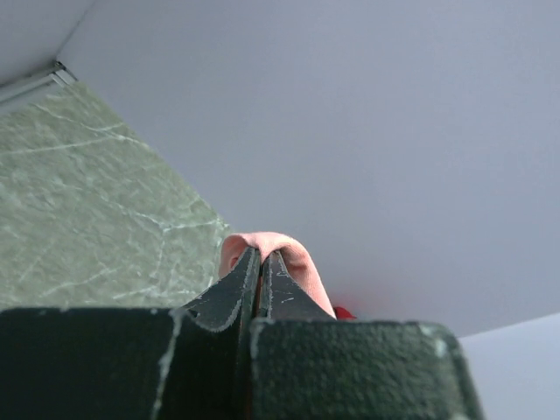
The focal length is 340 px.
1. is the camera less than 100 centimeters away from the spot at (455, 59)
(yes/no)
yes
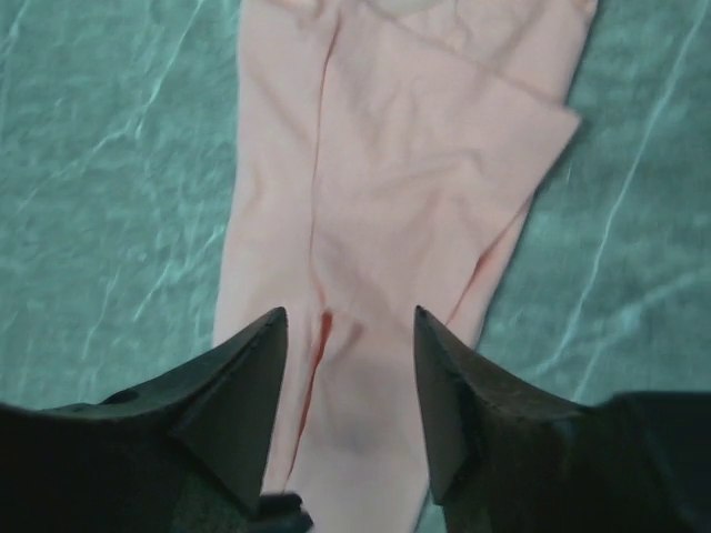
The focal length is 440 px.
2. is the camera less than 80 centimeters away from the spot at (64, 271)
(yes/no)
yes
